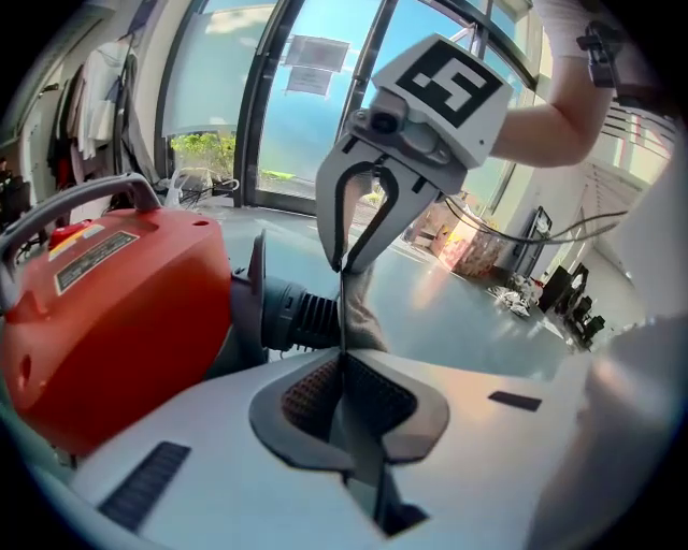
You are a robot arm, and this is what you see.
**Tell me how far into the scene the spot at pixel 401,305 sits, measured from the camera. Round it.**
81 cm

**which is deeper the spot at pixel 431,172 or the spot at pixel 310,237**
the spot at pixel 310,237

**the depth at the spot at pixel 417,234? Round it.**
153 cm

**The spot at pixel 419,331 vs the spot at pixel 466,258: is the first one farther from the camera?**
nope

**Say the depth of the spot at pixel 246,212. Round it.**
117 cm

**distance from the spot at pixel 310,237 to the spot at pixel 417,234? Round it.**
108 cm

